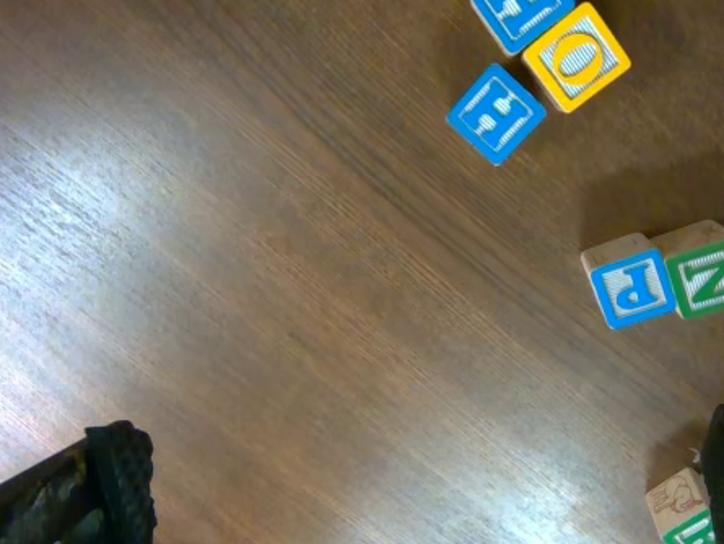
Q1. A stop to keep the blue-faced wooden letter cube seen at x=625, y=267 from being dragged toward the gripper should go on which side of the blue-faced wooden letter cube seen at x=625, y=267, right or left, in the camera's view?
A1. left

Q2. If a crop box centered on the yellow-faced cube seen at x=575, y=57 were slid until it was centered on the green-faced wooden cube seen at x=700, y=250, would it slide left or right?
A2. right

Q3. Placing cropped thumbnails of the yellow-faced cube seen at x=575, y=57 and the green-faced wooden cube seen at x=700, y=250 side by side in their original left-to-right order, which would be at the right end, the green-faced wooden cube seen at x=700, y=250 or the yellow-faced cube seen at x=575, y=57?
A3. the green-faced wooden cube

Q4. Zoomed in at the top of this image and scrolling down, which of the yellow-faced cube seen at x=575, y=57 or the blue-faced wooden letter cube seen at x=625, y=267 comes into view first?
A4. the yellow-faced cube

